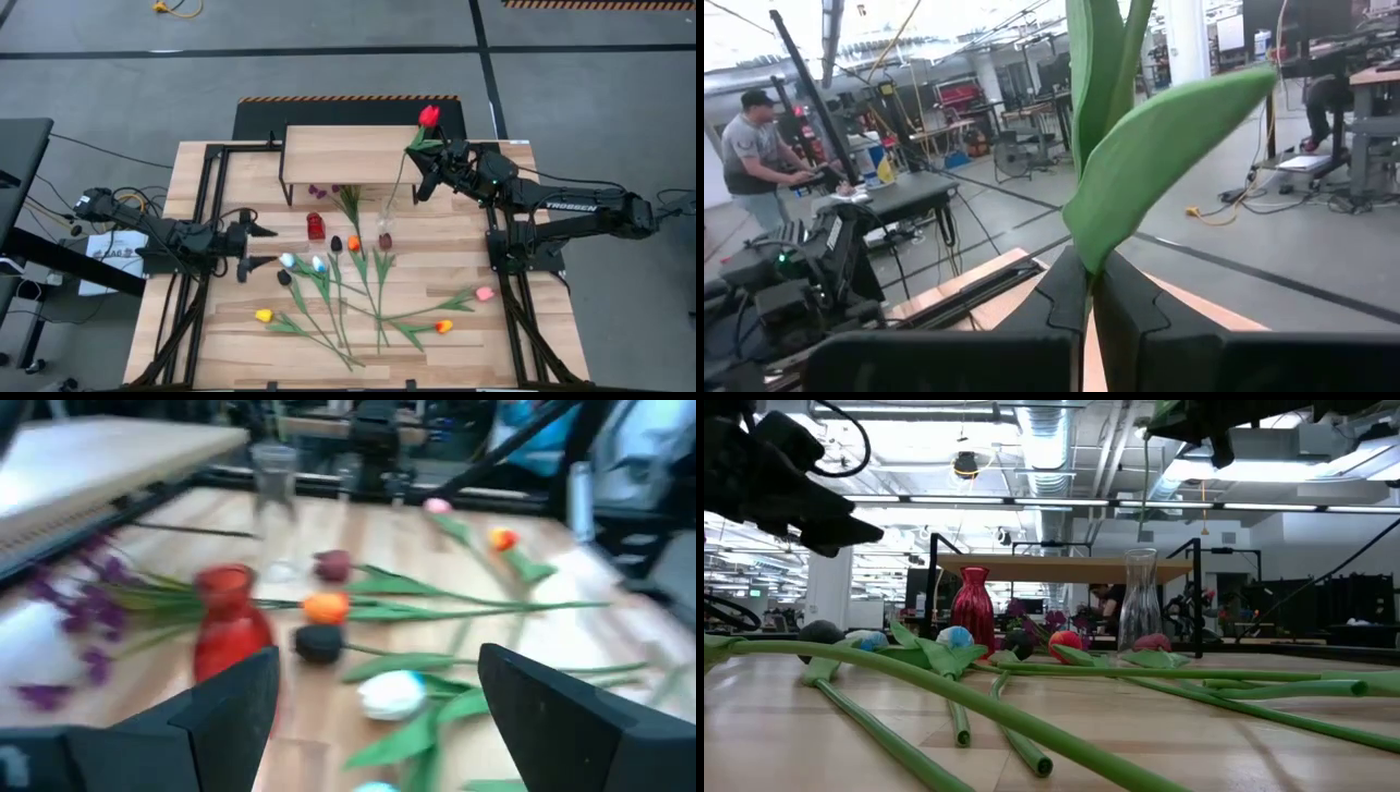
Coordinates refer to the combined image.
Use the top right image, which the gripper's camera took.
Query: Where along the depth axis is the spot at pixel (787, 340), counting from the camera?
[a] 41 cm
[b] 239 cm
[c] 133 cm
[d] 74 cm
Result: [a] 41 cm
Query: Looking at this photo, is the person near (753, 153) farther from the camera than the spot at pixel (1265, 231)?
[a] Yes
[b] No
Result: [a] Yes
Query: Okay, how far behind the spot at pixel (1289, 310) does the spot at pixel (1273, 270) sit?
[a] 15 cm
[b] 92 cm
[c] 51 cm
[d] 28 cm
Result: [d] 28 cm
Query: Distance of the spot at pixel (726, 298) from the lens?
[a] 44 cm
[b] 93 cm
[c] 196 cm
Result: [a] 44 cm
